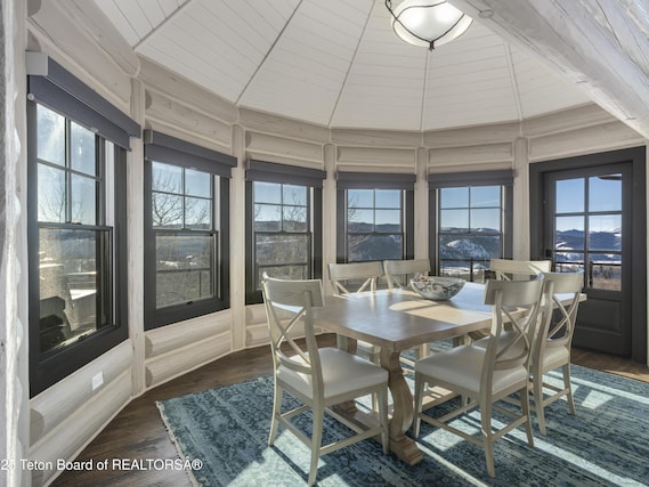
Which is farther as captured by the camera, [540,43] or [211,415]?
[211,415]

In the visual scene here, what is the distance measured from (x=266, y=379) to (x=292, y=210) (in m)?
2.00

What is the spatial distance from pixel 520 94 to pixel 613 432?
127 inches

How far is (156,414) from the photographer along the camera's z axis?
2531 mm

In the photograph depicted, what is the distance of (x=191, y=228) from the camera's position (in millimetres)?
3431

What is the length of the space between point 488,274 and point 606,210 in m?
1.40

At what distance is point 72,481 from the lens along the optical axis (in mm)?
1887

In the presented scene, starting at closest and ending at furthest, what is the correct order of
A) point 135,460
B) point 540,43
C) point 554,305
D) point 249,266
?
point 540,43
point 135,460
point 554,305
point 249,266

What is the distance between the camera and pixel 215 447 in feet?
6.93

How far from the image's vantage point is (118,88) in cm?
258

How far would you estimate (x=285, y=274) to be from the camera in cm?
427

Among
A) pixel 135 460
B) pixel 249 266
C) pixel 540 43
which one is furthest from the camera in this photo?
pixel 249 266

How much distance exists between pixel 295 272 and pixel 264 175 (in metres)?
1.21

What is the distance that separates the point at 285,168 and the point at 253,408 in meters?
2.54

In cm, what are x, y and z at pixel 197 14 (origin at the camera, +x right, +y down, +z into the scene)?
(-94, -171, 268)

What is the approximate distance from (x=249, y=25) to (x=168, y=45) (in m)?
0.66

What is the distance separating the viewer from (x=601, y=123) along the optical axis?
138 inches

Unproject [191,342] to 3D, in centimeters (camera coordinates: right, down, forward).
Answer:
(-123, 92, 334)

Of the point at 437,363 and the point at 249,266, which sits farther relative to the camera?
the point at 249,266

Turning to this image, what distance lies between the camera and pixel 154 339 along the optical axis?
3023 mm

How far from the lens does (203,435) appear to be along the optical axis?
225 cm

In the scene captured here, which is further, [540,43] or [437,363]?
[437,363]

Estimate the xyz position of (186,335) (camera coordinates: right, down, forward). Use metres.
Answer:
(-1.25, 0.84, 3.28)
